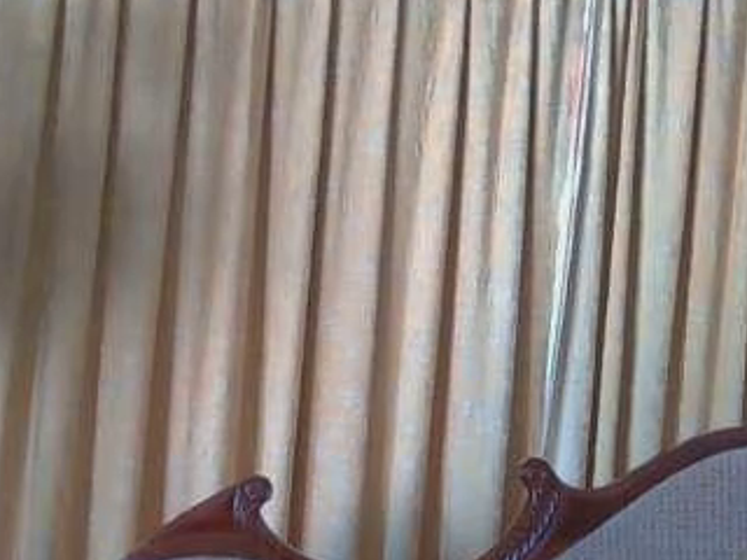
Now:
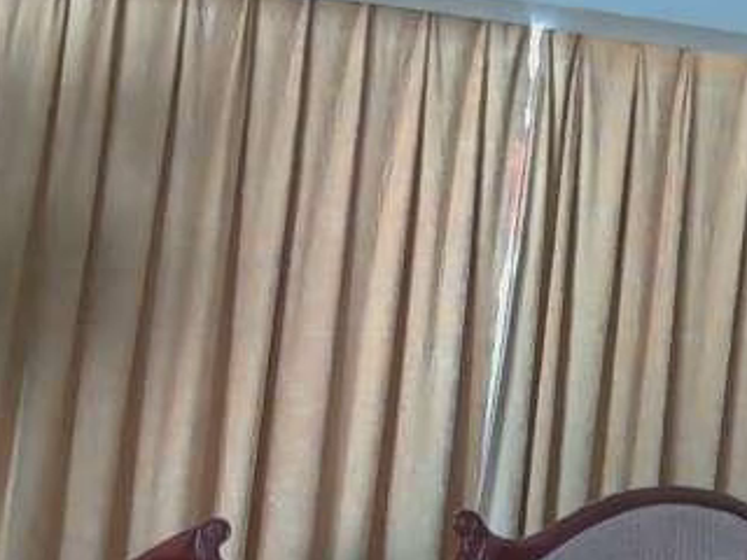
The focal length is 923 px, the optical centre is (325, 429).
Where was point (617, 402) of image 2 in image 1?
[693, 334]
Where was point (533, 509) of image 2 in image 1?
[603, 456]
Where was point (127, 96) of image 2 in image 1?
[139, 14]
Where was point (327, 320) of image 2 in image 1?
[370, 255]
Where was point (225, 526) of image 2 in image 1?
[266, 484]
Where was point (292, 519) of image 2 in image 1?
[339, 473]
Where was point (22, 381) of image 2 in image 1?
[40, 334]
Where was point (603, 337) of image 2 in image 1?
[676, 262]
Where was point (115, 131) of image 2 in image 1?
[129, 54]
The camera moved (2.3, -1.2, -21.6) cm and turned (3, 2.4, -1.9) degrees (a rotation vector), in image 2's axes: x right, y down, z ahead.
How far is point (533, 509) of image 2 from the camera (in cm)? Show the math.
Match in image 1: (603, 456)
Lens distortion: small
Corrected for the turn = (603, 456) rotated by (-3, -2.4, 1.9) degrees = (560, 512)
Shift in x = 560 − 533 = 27 px
Pixels from centre = 560 − 325 = 235 px
Depth = (focal length × move right − pixels from centre × move ahead) ÷ shift = (923 × 2.3 − 235 × (-21.6)) ÷ 27 = (2122.9 − (-5076)) ÷ 27 = 7198.9 ÷ 27 = 266.6 cm
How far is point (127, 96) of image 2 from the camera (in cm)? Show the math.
Match in image 1: (139, 14)
Lens distortion: small
Corrected for the turn = (139, 14) rotated by (-3, -2.4, 1.9) degrees = (116, 61)
Shift in y = 61 − 96 = -35 px
Pixels from centre = 61 − 429 = -368 px
Depth = (focal length × move down − pixels from centre × move ahead) ÷ shift = (923 × (-1.2) − (-368) × (-21.6)) ÷ (-35) = (-1107.6 − 7948.8) ÷ (-35) = -9056.4 ÷ (-35) = 258.8 cm
